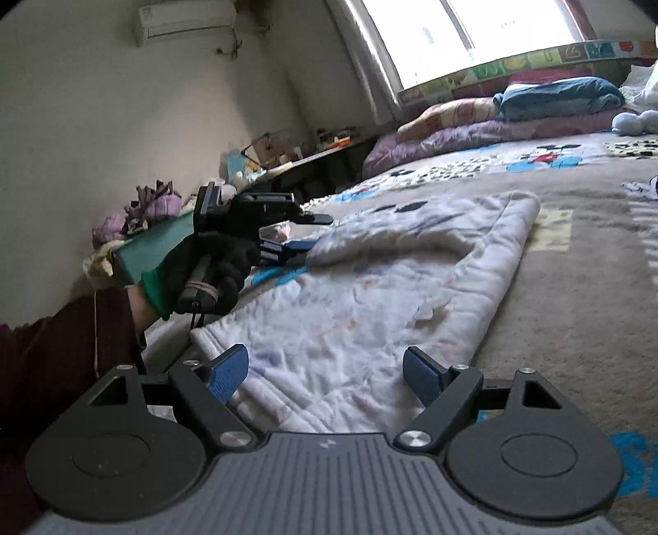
Query: In the actual world, the spot at (427,363) is how far from the spot at (421,91), in metres? A rough figure will do. Reply in plain English.
Result: Somewhere around 1.8 m.
Query: Order the spot at (264,327) and the spot at (421,91) by distance to the camera: which is closest? Reply in plain English.
Result: Closer: the spot at (264,327)
Query: How far is it from the spot at (376,25) over to the spot at (264,327), in metres? A rough figure will do. Reply in plain English.
Result: Approximately 2.0 m.
Query: What distance separates the spot at (343,29) from the camera, in metres? A rough figure will do. Reply in plain English.
Result: Around 1.4 m.
Query: In the actual world, the spot at (343,29) is how far from the spot at (182,253), in metres? A rough figure will do. Reply in plain English.
Result: I get 1.9 m.
